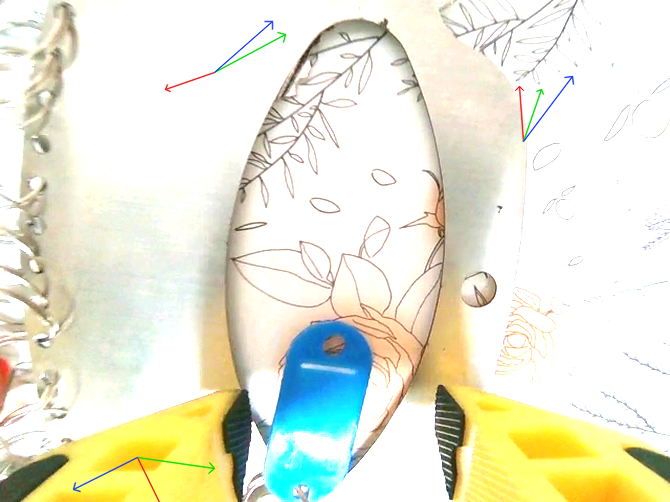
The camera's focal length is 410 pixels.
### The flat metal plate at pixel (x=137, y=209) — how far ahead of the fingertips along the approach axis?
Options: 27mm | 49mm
27mm

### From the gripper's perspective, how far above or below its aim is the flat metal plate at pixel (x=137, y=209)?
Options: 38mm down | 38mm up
38mm up

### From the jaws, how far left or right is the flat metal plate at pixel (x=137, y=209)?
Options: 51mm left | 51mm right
51mm left

